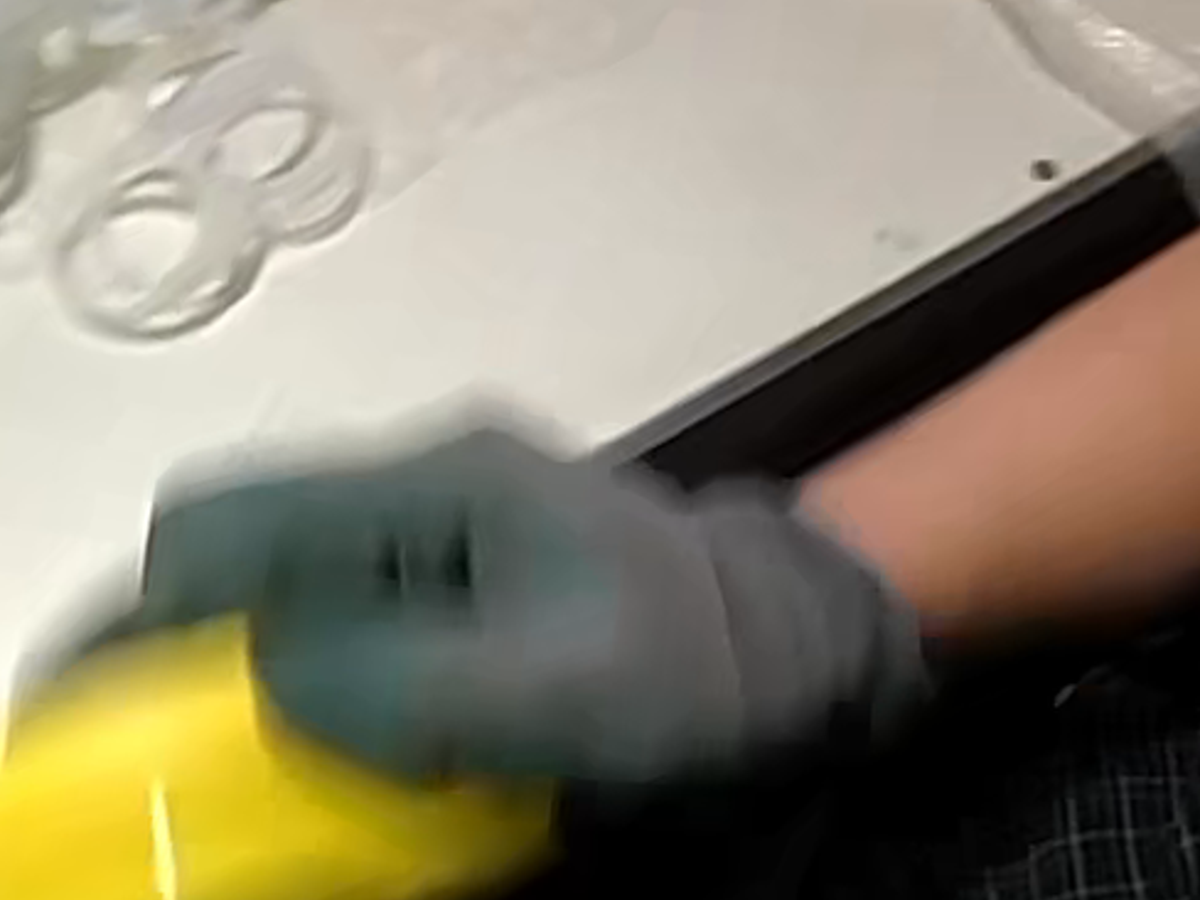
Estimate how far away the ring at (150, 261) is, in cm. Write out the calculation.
Edges: (56, 246), (271, 246)
True size ≈ 7.7 cm
Apparent size = 271 - 56 = 215 px
Focal length ≈ 1660 px
Distance = focal length · true size / apparent size = 1660 · 7.7 / 215 = 59.5 cm
